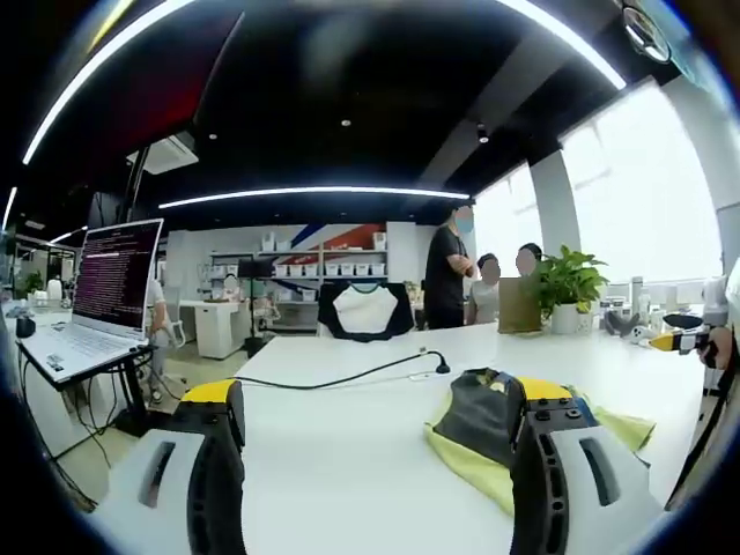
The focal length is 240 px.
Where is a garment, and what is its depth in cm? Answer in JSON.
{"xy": [483, 295], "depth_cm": 213.5}
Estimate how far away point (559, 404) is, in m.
0.07
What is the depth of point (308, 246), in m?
5.16
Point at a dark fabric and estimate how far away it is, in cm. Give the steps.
Position in the image: (443, 282)
Edges: (442, 308), (448, 228)
Span in the image = sqrt((448 - 442)**2 + (308 - 228)**2) = 80 px
Physical span ~ 59.9 cm
Depth = focal length * physical span / span in the image = 240 * 59.9 / 80 = 179.7 cm
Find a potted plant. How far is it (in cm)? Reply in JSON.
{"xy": [571, 278], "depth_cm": 72.6}
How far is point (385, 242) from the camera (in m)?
5.34
